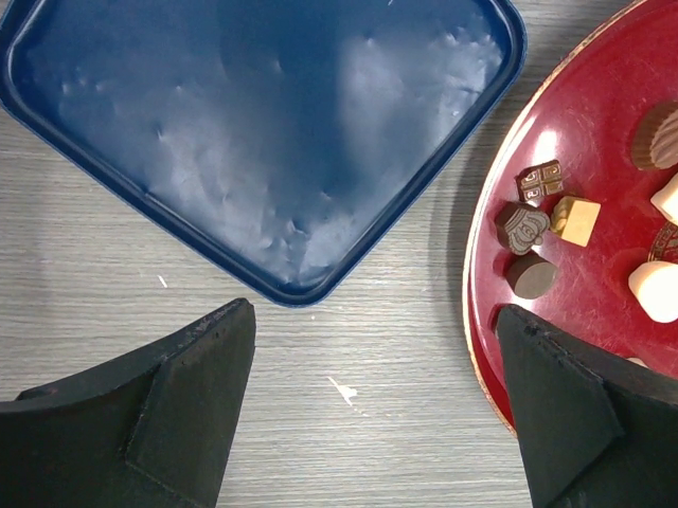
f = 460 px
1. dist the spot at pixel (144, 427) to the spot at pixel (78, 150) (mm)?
191 millimetres
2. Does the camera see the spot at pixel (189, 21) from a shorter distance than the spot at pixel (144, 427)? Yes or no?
no
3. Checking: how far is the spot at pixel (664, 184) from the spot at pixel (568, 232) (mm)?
69 millimetres
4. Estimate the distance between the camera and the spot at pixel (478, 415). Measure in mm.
283 millimetres
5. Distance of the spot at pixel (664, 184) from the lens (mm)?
235 millimetres
